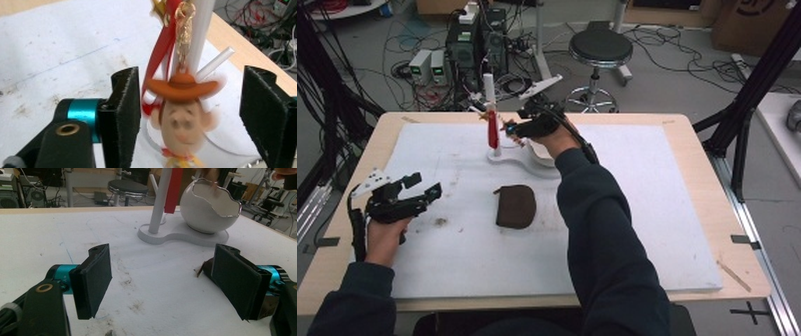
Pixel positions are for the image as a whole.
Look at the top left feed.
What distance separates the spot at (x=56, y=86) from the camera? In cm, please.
31.5 centimetres
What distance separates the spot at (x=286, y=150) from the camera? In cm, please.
7.7 centimetres
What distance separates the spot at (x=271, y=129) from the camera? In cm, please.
8.3 centimetres
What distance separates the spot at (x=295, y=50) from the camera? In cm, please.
129.8 centimetres
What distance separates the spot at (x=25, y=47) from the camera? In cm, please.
35.8 centimetres
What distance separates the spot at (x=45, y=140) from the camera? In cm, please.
7.0 centimetres
